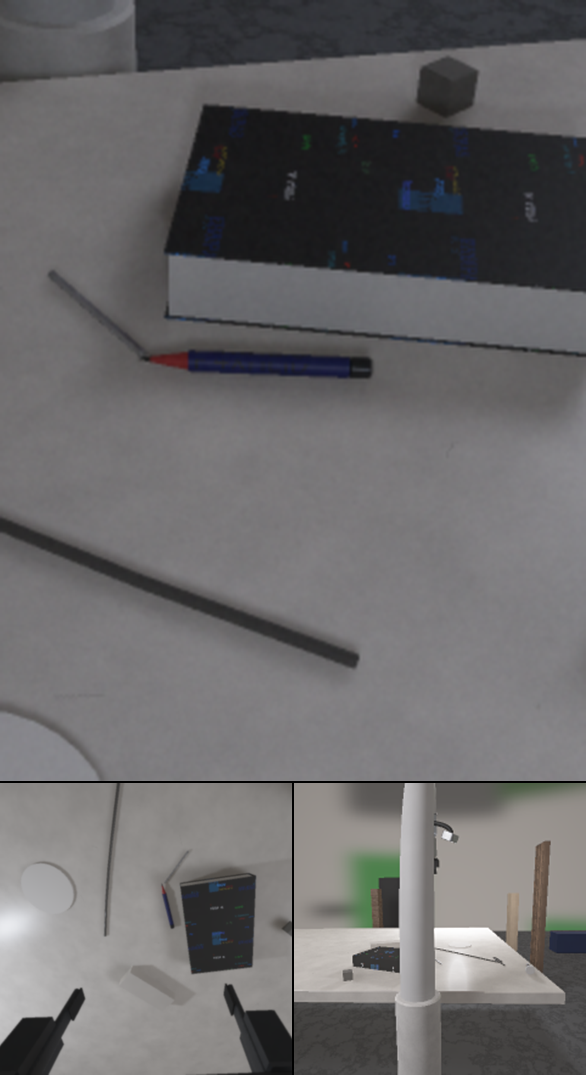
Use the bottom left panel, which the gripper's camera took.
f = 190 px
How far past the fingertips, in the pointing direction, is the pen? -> Along the gripper's pointing direction, the pen lies ahead of the fingertips by 27.5 centimeters.
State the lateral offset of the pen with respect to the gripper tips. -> The lateral move that lines the hand up with the pen is 0.8 centimeters to the right.
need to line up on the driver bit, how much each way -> For a straight-on approach to the driver bit, shift the end effector 2.6 centimeters to the right and 3.6 centimeters up.
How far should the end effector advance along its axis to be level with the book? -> Along the gripper's pointing direction, the book lies ahead of the fingertips by 24.5 centimeters.
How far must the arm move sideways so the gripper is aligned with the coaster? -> Measured sideways from the fingers, the position of the coaster is 23.0 centimeters to the left.
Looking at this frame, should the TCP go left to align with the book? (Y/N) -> N
